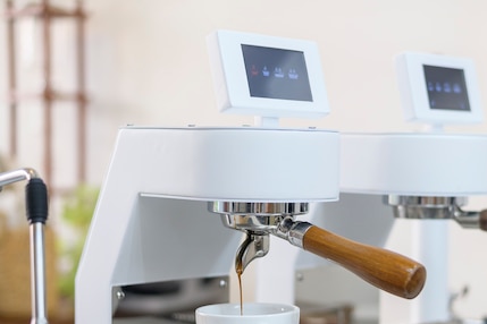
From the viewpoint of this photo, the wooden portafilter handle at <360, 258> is 1.43 m away.
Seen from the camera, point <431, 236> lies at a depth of 2.03 m.
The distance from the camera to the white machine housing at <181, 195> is 1.50 m.
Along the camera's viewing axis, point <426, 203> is 1.72 m out.
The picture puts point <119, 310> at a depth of 1.61 m.
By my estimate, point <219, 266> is 1.69 m from the camera.
